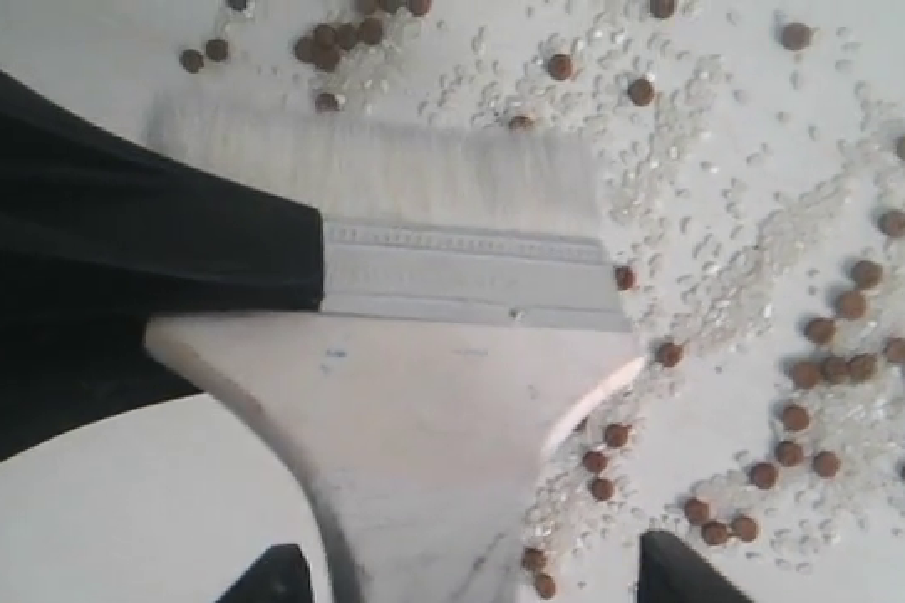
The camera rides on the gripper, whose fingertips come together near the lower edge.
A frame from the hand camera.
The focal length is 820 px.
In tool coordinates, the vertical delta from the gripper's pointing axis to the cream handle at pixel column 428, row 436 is two centimetres up.
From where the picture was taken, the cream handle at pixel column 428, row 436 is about thirteen centimetres away.
